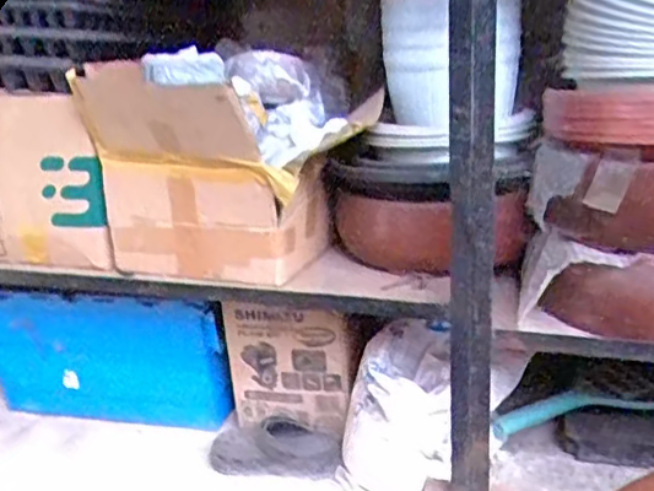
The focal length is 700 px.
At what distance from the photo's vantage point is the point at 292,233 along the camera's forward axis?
110.0 cm

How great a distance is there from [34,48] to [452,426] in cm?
88.7

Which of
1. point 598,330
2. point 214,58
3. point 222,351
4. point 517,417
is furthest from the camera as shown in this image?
point 222,351

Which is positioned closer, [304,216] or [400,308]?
[400,308]

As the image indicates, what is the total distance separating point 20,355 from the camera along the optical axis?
1.424m

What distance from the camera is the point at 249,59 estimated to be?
1.084 metres

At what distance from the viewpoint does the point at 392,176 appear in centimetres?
105.4

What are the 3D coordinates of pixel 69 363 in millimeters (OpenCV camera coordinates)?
(-516, 237, 1397)

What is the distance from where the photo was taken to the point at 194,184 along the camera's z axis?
1.061 meters

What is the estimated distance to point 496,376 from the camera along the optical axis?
3.768 ft

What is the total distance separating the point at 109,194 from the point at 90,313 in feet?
0.959

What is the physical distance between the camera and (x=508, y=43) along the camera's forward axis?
107.2 cm

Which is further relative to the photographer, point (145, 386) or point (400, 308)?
point (145, 386)

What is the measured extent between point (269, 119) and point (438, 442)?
1.854ft

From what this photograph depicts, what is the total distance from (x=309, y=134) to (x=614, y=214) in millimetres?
474

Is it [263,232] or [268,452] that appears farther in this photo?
[268,452]

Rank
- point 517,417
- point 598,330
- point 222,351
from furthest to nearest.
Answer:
1. point 222,351
2. point 517,417
3. point 598,330

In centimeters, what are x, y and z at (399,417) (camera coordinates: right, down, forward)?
(11.2, 26.7, 107.9)

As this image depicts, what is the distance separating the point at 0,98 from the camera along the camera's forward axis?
114.9 centimetres

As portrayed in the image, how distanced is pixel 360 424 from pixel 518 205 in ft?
1.382

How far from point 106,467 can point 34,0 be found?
827 millimetres

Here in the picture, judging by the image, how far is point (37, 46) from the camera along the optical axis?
1.129 metres

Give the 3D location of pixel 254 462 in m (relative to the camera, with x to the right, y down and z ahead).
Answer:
(-0.124, 0.370, 1.192)
